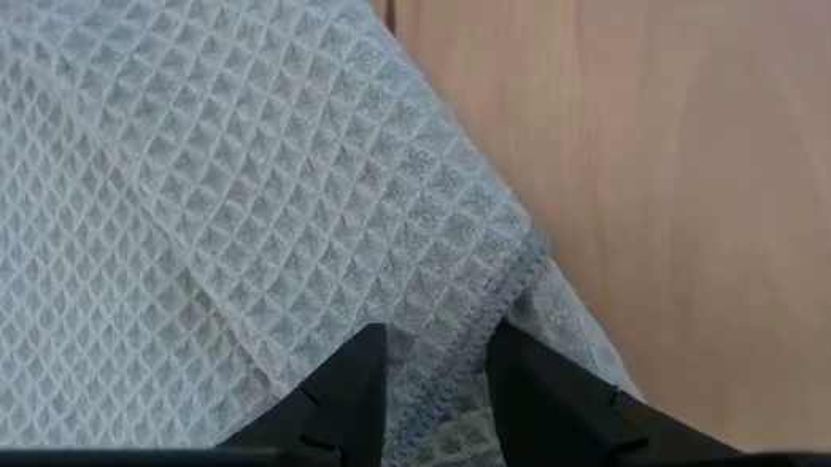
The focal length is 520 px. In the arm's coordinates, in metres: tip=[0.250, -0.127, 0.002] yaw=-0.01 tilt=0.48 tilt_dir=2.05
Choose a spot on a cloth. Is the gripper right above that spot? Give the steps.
Cloth: at (188, 188)
Going straight down, the gripper lands at: (433, 355)
Offset right in the image ≈ -0.060 m
Offset up in the image ≈ 0.040 m
Image right, in the arm's axes = (cos(yaw), sin(yaw)) = (cos(-0.01), sin(-0.01)) = (1.000, -0.010)
Image up, in the arm's axes = (-sin(yaw), cos(yaw)) = (0.010, 1.000)
Move = offset right · image right + offset up · image up = -0.060 · (1.000, -0.010) + 0.040 · (0.010, 1.000) = (-0.060, 0.041) m
Goal = tip + move = (0.250, -0.127) + (-0.060, 0.041) = (0.190, -0.086) m
Length of the move = √((-0.060)² + 0.041²) = 0.073 m
Lined up (within 0.02 m)? 0.073 ≥ 0.02, so no
